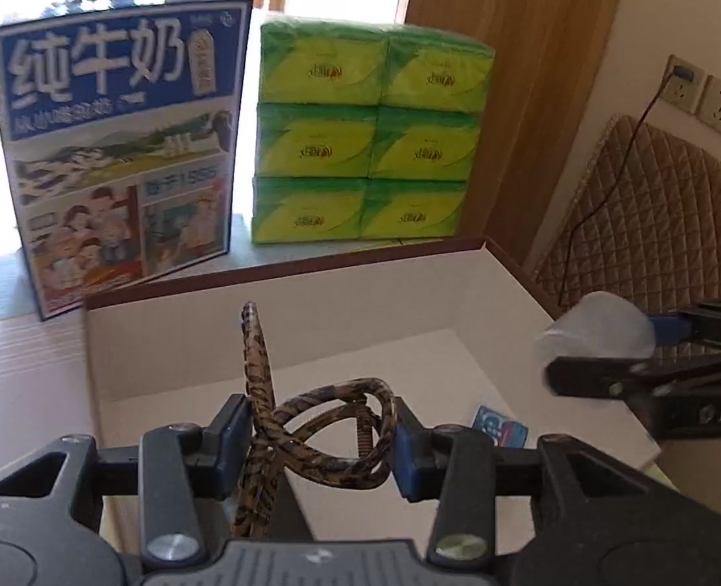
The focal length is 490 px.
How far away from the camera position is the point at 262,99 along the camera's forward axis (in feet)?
1.478

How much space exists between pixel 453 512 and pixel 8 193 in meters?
0.386

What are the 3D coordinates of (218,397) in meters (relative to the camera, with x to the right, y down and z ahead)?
(-0.115, 0.086, 0.383)

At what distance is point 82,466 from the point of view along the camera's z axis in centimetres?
7.8

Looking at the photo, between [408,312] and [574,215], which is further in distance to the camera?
[574,215]

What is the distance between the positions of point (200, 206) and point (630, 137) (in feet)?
2.391

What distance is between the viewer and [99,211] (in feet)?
1.244

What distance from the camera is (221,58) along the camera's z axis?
0.377 meters

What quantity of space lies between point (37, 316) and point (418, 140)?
443 millimetres

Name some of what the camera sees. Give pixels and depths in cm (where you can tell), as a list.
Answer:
- open box (301, 289): 36.8 cm
- small blue printed packet (499, 428)

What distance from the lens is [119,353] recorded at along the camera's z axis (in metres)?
0.324

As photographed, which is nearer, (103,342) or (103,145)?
(103,342)

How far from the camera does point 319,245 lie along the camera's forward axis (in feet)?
1.883

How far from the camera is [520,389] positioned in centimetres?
42.5

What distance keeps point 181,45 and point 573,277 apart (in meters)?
0.810

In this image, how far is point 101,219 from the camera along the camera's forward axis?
0.385 metres

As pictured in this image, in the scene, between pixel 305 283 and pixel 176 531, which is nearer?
pixel 176 531

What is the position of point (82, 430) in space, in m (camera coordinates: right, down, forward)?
(-0.214, 0.109, 0.328)
